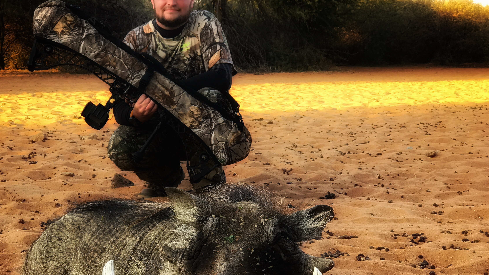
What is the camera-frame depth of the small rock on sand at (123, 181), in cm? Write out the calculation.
Opposite edges: (110, 186), (133, 183)
True size across the line of sight ~ 22.7 cm
Apparent size = sqrt((133 - 110)**2 + (186 - 183)**2) = 23 px
Focal length ~ 480 px
Depth = focal length * true size / apparent size = 480 * 22.7 / 23 = 473.7 cm
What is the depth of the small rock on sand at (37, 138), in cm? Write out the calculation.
Opposite edges: (30, 139), (46, 137)
True size across the line of sight ~ 21.9 cm
Apparent size = sqrt((46 - 30)**2 + (139 - 137)**2) = 16 px
Depth = focal length * true size / apparent size = 480 * 21.9 / 16 = 657.0 cm
